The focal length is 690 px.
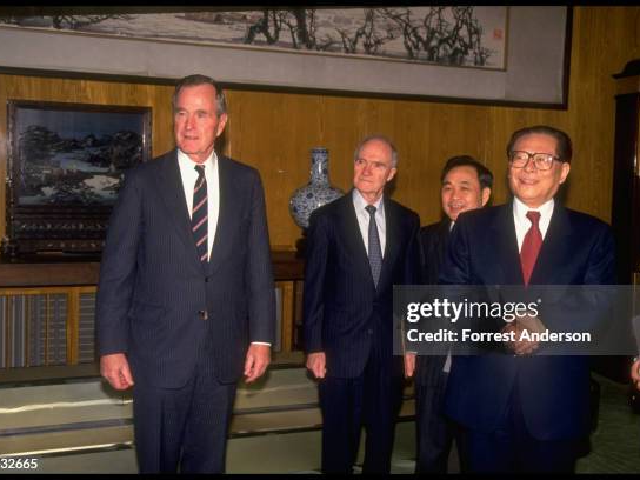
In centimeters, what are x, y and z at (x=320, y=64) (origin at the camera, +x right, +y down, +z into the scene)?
(0, -114, 445)

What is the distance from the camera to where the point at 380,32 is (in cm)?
458

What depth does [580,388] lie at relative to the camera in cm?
194

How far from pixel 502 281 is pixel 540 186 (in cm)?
29

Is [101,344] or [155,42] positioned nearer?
[101,344]

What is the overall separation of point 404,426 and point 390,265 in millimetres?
1008

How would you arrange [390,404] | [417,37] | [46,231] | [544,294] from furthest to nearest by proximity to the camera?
[417,37], [46,231], [390,404], [544,294]

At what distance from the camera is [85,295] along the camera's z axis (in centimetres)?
377

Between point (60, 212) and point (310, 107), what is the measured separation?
1.68 meters

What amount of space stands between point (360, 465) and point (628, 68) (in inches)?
132

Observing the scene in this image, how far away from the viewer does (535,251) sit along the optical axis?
193cm

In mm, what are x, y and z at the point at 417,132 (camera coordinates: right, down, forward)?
(670, -743, 4723)

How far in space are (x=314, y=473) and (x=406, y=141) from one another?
2.55 metres

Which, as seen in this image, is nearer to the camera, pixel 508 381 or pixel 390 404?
pixel 508 381

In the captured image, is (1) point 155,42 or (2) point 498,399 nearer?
(2) point 498,399

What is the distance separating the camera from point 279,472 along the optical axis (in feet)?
9.35

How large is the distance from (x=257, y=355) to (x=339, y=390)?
40 cm

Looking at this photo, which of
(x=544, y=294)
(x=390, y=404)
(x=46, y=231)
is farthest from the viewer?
(x=46, y=231)

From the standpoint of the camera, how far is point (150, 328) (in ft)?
6.79

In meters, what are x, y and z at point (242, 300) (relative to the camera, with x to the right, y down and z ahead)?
(-0.25, 0.19, 2.19)

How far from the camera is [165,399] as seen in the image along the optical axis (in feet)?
6.77

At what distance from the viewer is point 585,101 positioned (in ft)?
16.7

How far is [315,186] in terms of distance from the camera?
13.4ft
